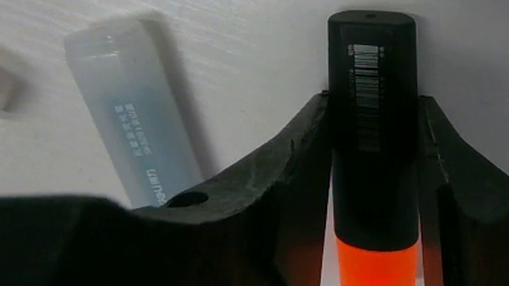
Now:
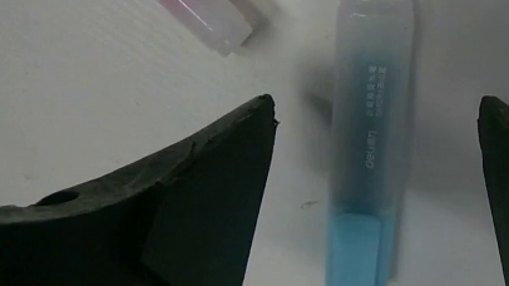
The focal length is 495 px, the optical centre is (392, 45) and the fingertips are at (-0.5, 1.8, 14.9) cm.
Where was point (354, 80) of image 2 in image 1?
[113, 122]
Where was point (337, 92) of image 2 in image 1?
[105, 138]
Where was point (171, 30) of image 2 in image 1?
out of view
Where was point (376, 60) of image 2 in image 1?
[122, 98]
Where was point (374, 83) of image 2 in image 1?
[128, 122]
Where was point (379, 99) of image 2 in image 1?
[141, 137]
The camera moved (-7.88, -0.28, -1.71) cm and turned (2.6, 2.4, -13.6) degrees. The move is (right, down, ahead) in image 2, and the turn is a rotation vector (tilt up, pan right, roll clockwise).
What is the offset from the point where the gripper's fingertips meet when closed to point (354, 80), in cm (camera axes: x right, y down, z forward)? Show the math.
Match in image 1: (113, 122)
Lens distortion: small
With the camera's turn undone = (113, 122) rotated by (-2.6, -2.4, 13.6) degrees = (70, 75)
Parallax in x = 70 − 354 = -284 px
Pixels from centre = 70 − 392 = -322 px
Depth = (focal length × move right − pixels from centre × move ahead) / parallax = (495 × (-7.88) − (-322) × (-1.71)) / (-284) = (-3900.6 − 550.62) / (-284) = -4451.22 / (-284) = 15.7 cm
Right of the camera = (x − centre x) × depth / focal length = (354 − 392) × 15.7 / 495 = -1.2 cm
Down from the camera = (y − centre y) × depth / focal length = (80 − 45) × 15.7 / 495 = 1.1 cm
From the fingertips = (right, down, depth) − fingertips = (-1.2, 1.1, 15.7) − (-0.5, 1.8, 14.9) = (-0.7, -0.7, 0.8) cm
Would closing now pinch that exact spot? maybe
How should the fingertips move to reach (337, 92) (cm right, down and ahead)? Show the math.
Match in image 1: (105, 138)
Lens distortion: small
With the camera's turn undone = (105, 138) rotated by (-2.6, -2.4, 13.6) degrees = (58, 89)
Parallax in x = 58 − 337 = -279 px
Pixels from centre = 58 − 392 = -334 px
Depth = (focal length × move right − pixels from centre × move ahead) / parallax = (495 × (-7.88) − (-334) × (-1.71)) / (-279) = (-3900.6 − 571.14) / (-279) = -4471.74 / (-279) = 16.0 cm
Right of the camera = (x − centre x) × depth / focal length = (337 − 392) × 16.0 / 495 = -1.8 cm
Down from the camera = (y − centre y) × depth / focal length = (92 − 45) × 16.0 / 495 = 1.5 cm
From the fingertips = (right, down, depth) − fingertips = (-1.8, 1.5, 16.0) − (-0.5, 1.8, 14.9) = (-1.3, -0.3, 1.1) cm
Would closing now pinch that exact spot? maybe
